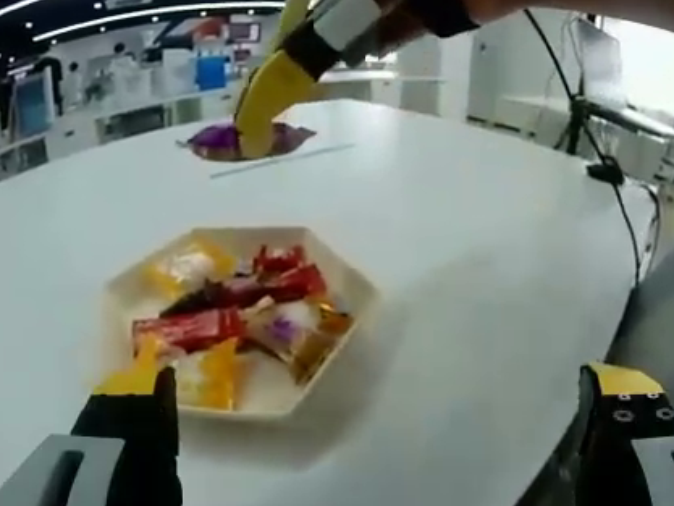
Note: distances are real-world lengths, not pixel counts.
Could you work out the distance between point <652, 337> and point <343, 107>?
116.8cm
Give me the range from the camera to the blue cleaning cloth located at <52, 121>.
Not in view
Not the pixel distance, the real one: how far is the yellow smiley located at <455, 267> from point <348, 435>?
Not in this picture
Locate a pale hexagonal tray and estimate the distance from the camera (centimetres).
<272, 388>, 20.1cm
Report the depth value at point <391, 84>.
300.3cm
